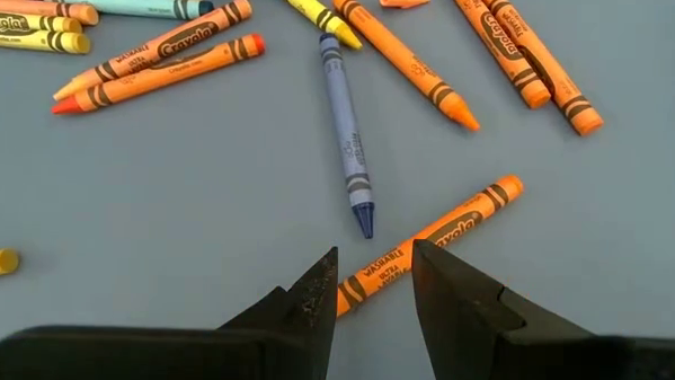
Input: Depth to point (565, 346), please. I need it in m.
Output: Approx. 0.04 metres.
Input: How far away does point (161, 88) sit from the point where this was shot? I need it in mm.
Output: Approx. 154 millimetres.
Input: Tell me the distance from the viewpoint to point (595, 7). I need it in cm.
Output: Approx. 17 centimetres.
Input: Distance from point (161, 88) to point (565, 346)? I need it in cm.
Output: Approx. 16 centimetres.
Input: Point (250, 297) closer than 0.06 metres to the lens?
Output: No.
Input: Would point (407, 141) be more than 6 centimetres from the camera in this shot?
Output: Yes.
